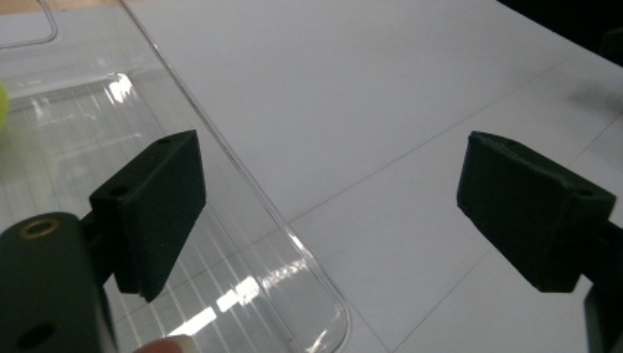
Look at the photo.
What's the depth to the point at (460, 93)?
33.4 centimetres
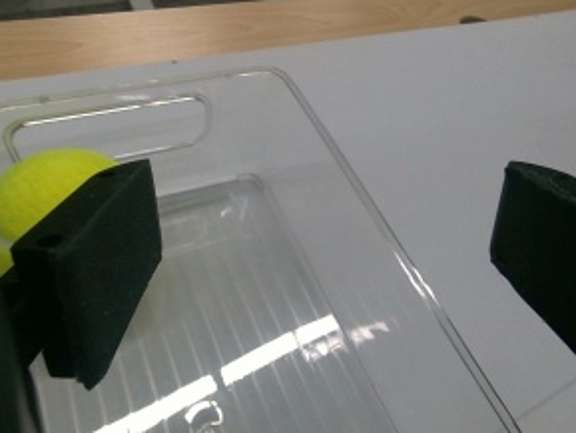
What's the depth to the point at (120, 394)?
18.4 centimetres
